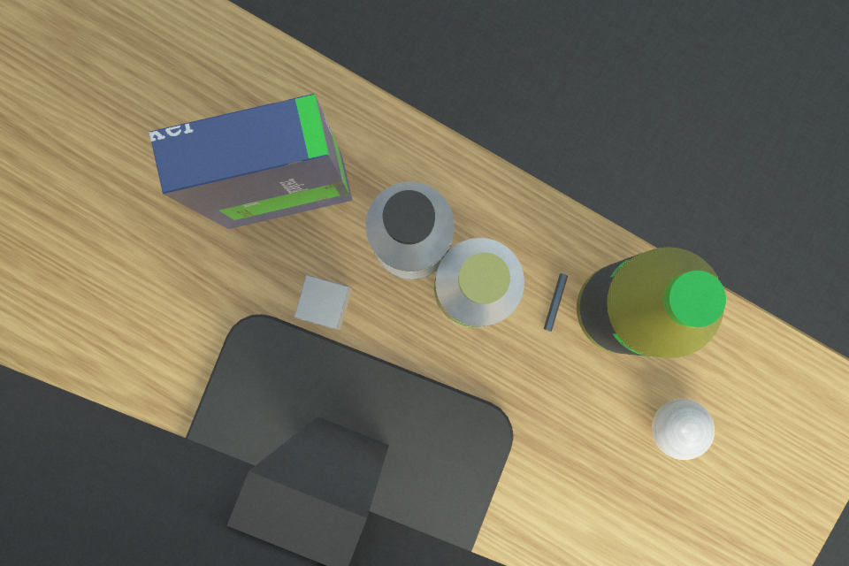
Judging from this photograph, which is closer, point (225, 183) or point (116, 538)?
point (116, 538)

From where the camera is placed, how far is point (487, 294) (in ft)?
1.815

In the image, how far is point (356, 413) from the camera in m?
0.680

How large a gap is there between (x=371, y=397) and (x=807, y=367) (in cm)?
31.8

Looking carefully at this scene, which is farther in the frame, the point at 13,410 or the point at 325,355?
the point at 325,355

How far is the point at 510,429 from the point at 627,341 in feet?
0.479

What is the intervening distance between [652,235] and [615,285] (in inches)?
31.07

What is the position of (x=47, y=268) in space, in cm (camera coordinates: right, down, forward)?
(-27.6, -1.1, 69.5)

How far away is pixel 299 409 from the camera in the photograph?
0.680 meters

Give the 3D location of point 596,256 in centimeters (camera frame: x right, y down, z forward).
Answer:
(12.6, -1.9, 69.7)

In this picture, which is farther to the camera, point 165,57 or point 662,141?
point 662,141

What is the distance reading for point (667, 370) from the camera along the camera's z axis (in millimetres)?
693

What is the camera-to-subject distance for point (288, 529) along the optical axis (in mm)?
409

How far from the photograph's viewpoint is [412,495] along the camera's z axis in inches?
26.67

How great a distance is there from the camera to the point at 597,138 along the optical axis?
1.331m

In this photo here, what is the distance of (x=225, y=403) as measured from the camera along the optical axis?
681mm

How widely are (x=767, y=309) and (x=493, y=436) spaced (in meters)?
0.771
